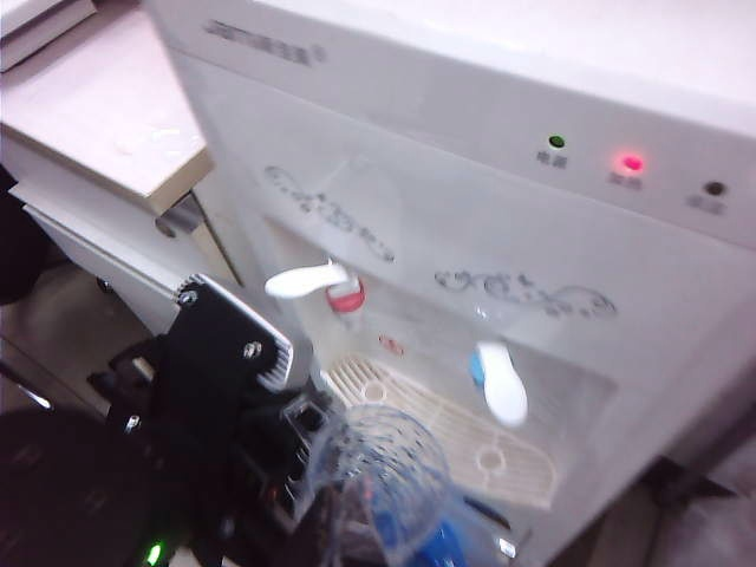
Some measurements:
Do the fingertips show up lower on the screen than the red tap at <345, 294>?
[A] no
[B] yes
[B] yes
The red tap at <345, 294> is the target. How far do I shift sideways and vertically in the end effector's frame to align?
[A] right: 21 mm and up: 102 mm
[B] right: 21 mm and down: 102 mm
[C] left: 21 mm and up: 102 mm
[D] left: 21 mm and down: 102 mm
[D] left: 21 mm and down: 102 mm
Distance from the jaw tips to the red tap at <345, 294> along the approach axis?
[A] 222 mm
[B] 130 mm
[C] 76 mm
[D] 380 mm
[A] 222 mm
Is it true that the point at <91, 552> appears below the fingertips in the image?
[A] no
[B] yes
[B] yes
